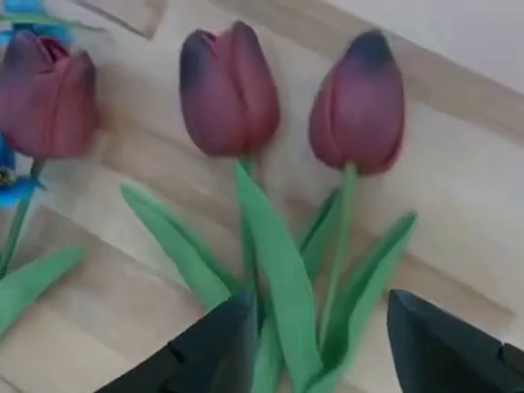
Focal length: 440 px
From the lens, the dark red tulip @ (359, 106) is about 145 mm away.
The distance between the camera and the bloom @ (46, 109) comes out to 162 mm.
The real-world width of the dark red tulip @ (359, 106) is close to 30 mm.
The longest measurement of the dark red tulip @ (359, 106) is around 43 mm.
